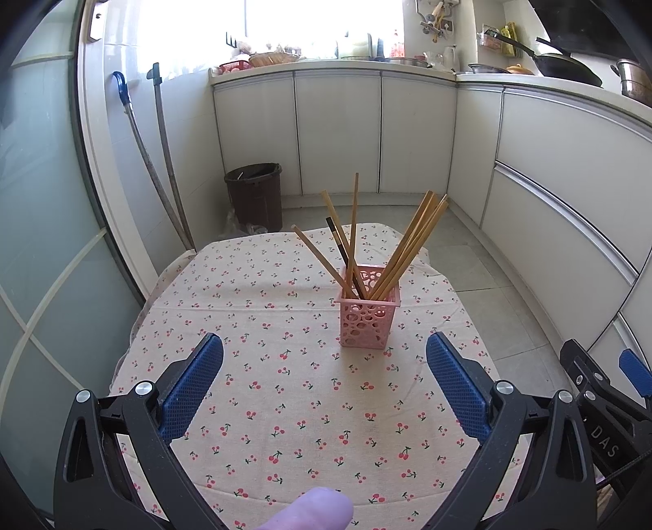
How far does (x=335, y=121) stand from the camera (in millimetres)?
1039

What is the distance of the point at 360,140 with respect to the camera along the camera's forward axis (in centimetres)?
109.8

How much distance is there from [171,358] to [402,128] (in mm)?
1258

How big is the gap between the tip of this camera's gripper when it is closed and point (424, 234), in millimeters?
206

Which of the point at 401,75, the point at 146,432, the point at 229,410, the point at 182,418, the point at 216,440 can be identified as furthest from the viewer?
the point at 401,75

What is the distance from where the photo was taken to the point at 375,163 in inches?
46.14

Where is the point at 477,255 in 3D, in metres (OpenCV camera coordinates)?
(0.662, -0.046, 0.957)

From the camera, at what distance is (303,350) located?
14.02 inches

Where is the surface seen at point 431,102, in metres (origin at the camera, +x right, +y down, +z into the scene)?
(0.517, -0.800, 0.956)

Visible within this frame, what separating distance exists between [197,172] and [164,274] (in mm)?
562

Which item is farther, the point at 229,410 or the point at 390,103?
the point at 390,103

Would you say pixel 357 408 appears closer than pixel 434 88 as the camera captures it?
Yes

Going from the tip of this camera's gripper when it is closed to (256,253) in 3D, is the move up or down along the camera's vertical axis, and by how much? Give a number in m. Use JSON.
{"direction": "up", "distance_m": 0.064}

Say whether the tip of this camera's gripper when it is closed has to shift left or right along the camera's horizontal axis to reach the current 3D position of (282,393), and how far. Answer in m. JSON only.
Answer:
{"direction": "left", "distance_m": 0.057}

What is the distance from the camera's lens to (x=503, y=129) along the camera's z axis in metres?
0.663

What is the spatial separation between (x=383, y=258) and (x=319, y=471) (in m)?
0.410

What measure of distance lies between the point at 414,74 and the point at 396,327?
1156 millimetres

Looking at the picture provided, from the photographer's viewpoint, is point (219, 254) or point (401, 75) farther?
point (401, 75)

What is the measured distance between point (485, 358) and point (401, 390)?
14.7cm

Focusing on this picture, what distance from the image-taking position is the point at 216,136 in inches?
40.64

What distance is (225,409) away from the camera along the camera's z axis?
27.5 centimetres

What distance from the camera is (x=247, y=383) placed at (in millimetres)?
310

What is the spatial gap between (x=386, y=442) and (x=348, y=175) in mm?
1183

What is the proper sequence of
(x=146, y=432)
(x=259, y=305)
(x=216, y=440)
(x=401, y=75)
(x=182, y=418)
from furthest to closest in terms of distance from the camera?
(x=401, y=75), (x=259, y=305), (x=216, y=440), (x=182, y=418), (x=146, y=432)

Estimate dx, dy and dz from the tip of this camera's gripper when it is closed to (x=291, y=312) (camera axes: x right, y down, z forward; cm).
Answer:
(-5.6, 4.3, 28.5)

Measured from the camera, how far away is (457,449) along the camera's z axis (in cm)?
21.3

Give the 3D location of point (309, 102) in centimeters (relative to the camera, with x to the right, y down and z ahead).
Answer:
(-7.5, -75.0, 97.9)
